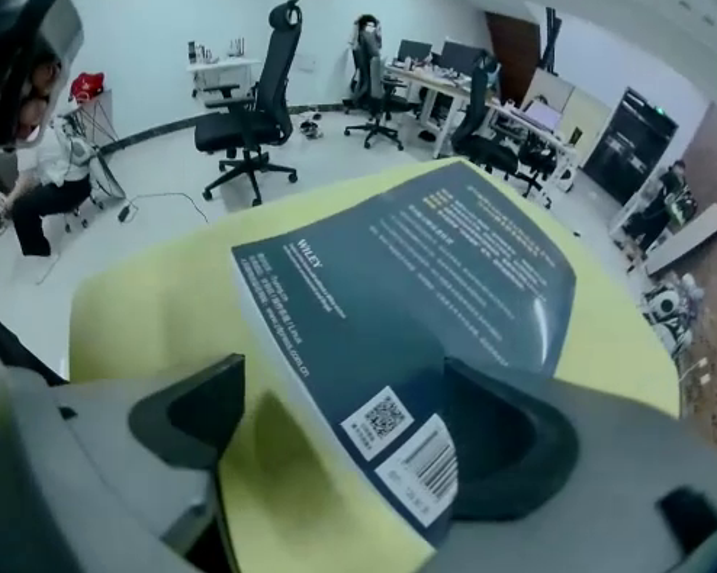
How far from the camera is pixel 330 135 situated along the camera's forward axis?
2.071 m

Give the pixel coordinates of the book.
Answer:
(437, 270)

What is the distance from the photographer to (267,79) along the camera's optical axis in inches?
35.10

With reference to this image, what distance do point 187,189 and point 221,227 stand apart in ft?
5.545

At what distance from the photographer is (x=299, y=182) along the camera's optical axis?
149.1cm

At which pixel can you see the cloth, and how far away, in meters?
(160, 312), 0.132 meters

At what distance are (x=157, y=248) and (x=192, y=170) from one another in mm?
1946

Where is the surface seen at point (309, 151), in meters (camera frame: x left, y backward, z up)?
(0.442, -1.787, 1.259)

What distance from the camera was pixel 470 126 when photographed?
53.40 inches

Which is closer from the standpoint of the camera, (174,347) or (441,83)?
(174,347)

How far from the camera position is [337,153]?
1.840m

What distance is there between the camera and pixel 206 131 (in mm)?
880

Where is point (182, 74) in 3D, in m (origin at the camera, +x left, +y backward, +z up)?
(1.947, -1.307, 2.326)

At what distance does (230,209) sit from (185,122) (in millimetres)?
1971

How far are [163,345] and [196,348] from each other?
2.8 centimetres

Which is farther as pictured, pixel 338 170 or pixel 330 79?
pixel 330 79

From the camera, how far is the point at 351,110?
9.207 ft

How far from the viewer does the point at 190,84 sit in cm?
146.1

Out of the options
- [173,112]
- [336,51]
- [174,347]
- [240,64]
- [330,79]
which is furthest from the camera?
[330,79]
